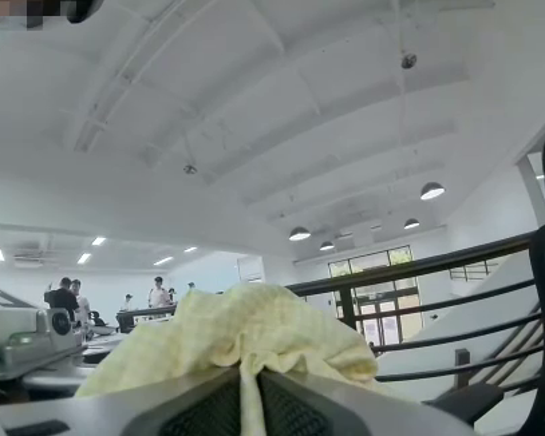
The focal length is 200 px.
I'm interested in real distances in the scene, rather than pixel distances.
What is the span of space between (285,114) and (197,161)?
6.012ft

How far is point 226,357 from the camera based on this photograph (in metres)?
0.091

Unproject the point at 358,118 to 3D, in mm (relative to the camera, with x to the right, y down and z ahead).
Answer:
(1552, -1859, 3557)

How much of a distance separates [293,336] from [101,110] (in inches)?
122.72

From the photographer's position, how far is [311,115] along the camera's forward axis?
344.2cm

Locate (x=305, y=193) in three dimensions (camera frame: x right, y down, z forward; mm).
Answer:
(891, -671, 5481)

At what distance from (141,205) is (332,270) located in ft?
18.208

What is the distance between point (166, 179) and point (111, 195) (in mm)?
1122

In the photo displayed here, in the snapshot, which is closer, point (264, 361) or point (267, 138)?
point (264, 361)

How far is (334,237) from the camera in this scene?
21.467 feet

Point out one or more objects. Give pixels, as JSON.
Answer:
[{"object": "yellow cloth", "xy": [249, 355]}]

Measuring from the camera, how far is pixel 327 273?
6.177m

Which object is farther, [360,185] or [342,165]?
[360,185]

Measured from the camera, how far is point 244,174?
14.837 feet

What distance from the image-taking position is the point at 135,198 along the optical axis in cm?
302.2

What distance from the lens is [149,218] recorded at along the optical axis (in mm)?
3178

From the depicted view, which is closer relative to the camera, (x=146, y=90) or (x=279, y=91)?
(x=146, y=90)

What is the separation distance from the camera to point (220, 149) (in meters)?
3.718
